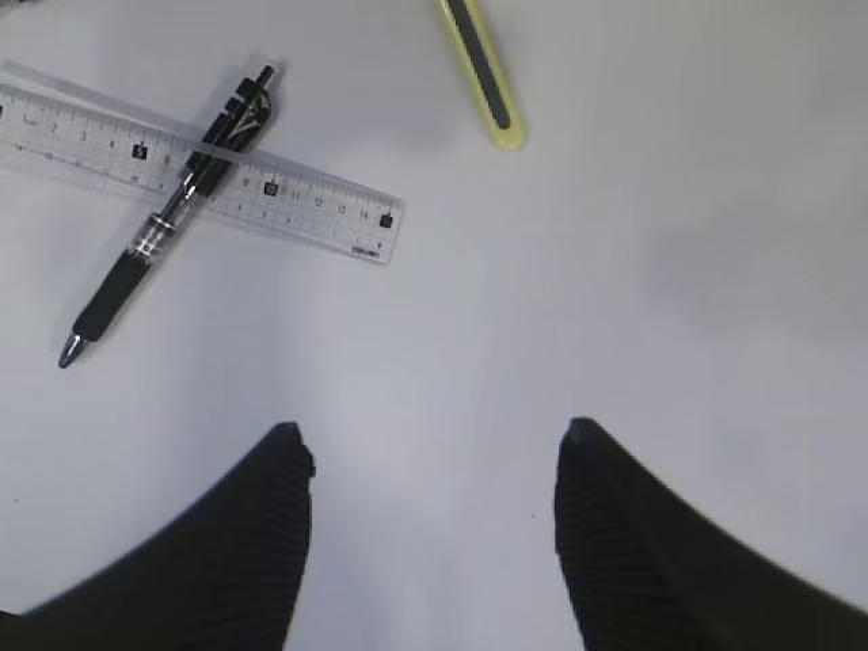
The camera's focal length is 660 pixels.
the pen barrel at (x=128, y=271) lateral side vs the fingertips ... Left.
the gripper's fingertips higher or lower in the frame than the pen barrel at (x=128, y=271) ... Lower.
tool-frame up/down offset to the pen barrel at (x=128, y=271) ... Down by 27 millimetres.
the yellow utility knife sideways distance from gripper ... Right by 23 millimetres.
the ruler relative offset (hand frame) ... Left by 137 millimetres, up by 24 millimetres, forward by 158 millimetres.
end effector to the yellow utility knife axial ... 196 millimetres.
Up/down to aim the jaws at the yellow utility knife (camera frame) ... Up.
